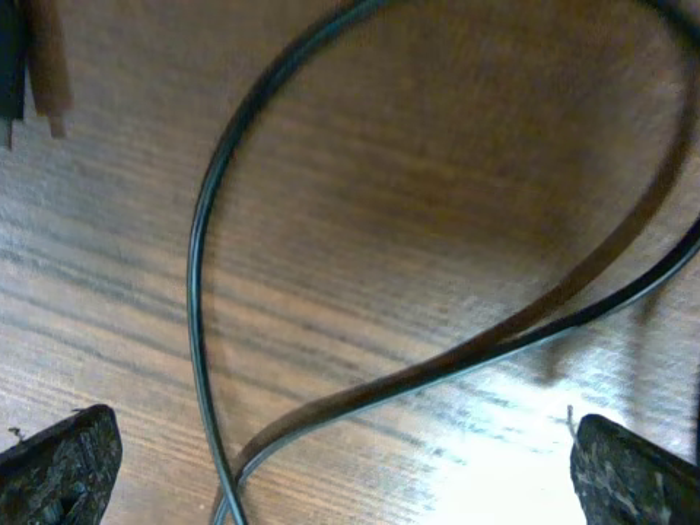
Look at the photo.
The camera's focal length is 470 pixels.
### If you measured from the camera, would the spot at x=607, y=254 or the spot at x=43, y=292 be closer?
The spot at x=607, y=254.

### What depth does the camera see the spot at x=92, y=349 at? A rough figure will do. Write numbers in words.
Thirteen centimetres.

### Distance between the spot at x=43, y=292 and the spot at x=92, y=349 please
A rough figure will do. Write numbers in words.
Two centimetres.

